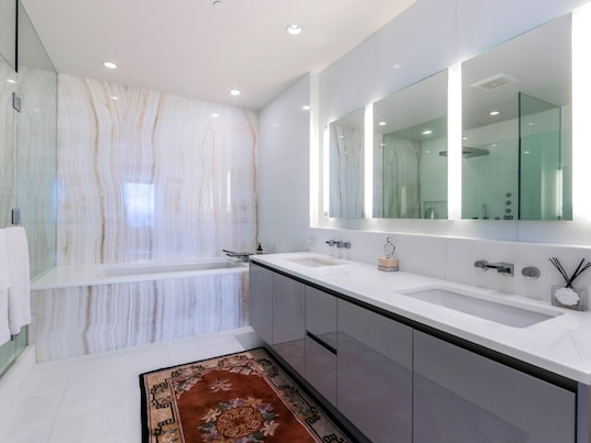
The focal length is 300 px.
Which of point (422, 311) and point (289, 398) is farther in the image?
point (289, 398)

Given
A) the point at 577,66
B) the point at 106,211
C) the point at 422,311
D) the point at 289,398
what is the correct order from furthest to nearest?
the point at 106,211, the point at 289,398, the point at 577,66, the point at 422,311

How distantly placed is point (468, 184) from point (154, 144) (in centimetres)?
323

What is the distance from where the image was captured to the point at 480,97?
172 centimetres

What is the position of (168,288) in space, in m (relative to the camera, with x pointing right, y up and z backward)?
(-1.21, -0.64, -2.74)

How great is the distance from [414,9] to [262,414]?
277 centimetres

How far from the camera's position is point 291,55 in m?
2.69

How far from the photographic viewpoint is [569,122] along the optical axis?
1.38 metres

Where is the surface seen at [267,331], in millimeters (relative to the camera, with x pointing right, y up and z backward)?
(-234, -908, -2423)

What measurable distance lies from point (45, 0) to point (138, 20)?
573mm

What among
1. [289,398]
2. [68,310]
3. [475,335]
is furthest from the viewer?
[68,310]

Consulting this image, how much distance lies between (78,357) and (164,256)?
1362 millimetres

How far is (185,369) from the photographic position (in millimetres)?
2241

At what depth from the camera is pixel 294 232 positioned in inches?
128

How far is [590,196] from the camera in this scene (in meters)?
1.34

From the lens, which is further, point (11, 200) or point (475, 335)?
point (11, 200)

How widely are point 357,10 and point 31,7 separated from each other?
7.50ft

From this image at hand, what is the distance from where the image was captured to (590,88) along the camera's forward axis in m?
1.35

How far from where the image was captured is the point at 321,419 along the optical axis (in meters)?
1.74

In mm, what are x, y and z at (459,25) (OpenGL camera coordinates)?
(944, 1136, -1811)

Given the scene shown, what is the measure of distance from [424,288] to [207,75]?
285 centimetres

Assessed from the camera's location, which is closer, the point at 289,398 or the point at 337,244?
the point at 289,398

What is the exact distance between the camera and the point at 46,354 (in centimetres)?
226
